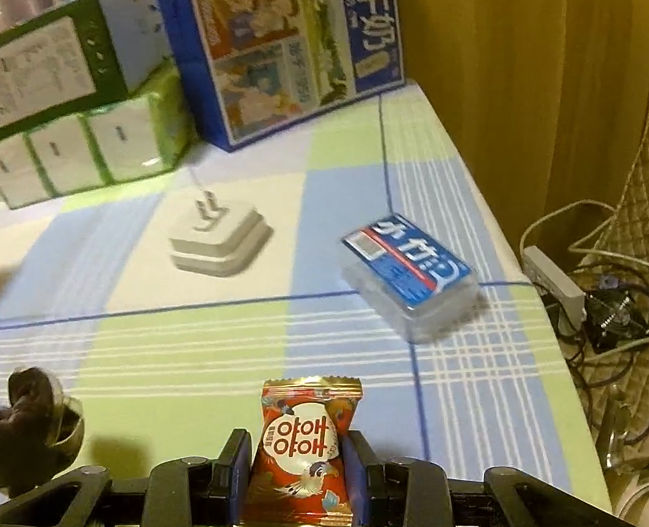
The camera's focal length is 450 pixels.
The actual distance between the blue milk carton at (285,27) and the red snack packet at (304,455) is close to 19 inches.
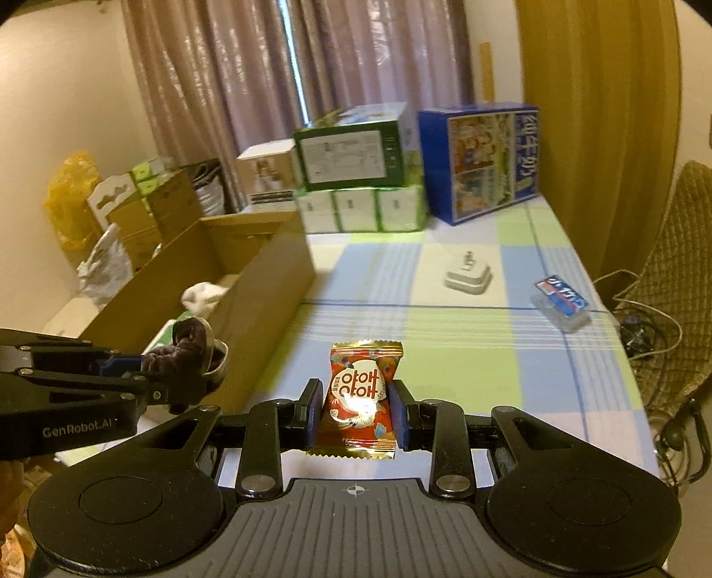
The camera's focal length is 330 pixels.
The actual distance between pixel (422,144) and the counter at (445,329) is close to 15 inches.
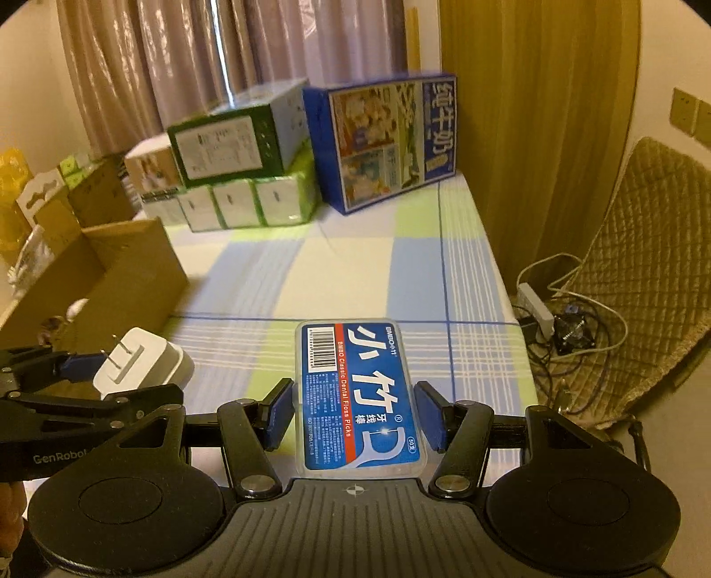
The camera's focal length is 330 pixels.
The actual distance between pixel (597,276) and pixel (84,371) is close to 38 inches.
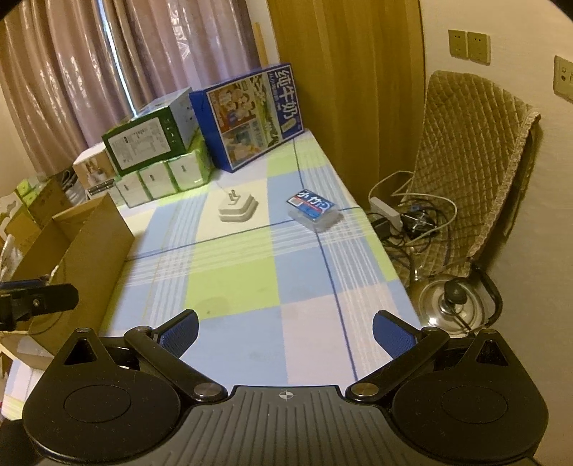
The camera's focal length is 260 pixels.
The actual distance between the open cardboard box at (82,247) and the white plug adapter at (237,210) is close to 12 inches.
